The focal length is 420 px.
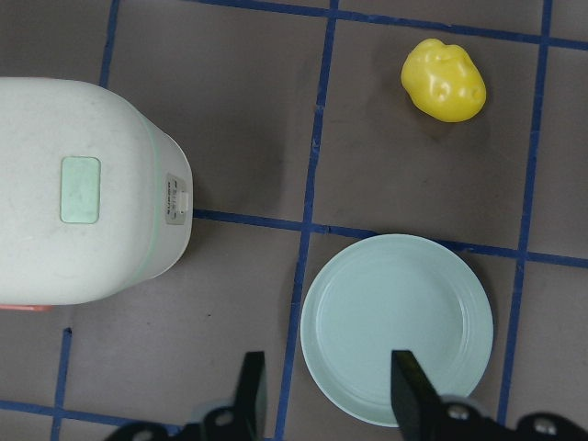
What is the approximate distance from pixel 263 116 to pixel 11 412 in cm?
43.6

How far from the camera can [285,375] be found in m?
0.471

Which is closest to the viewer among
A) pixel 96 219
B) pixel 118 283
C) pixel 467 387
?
pixel 96 219

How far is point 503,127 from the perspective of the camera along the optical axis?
1.551ft

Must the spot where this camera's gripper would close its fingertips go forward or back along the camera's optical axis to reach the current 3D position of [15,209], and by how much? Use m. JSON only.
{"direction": "forward", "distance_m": 0.125}

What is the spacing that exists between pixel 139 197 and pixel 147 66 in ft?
0.805

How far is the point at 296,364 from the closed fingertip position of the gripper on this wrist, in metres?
0.328

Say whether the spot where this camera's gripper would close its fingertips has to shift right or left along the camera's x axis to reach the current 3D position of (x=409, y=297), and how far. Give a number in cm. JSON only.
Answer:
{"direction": "right", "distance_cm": 10.9}

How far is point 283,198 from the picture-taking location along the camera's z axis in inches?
18.67

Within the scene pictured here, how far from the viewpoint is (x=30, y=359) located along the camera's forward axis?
47.2cm

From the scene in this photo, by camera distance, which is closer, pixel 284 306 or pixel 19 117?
pixel 19 117

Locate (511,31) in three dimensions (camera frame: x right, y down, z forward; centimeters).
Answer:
(23.8, -20.9, 47.5)

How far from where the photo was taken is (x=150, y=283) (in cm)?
47.4

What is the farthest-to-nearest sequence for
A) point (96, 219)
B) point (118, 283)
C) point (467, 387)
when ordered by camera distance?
point (467, 387)
point (118, 283)
point (96, 219)

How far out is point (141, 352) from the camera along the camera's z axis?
1.549 ft

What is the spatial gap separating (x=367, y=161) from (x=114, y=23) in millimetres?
327

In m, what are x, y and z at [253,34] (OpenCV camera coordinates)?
(-0.052, -0.206, 0.478)

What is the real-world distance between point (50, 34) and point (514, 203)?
1.823ft

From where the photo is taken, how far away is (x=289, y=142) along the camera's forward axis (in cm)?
47.5

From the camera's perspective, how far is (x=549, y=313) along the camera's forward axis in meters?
0.469

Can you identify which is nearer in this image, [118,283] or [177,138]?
[118,283]

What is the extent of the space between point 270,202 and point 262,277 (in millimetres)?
85

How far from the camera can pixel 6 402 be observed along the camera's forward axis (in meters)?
0.471

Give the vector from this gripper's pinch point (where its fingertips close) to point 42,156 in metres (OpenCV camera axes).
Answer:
(-0.184, -0.101, 0.126)

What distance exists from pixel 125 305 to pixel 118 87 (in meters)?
0.245

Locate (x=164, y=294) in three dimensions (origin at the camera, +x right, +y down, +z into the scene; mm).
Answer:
(-150, 86, 474)

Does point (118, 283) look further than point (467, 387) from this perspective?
No
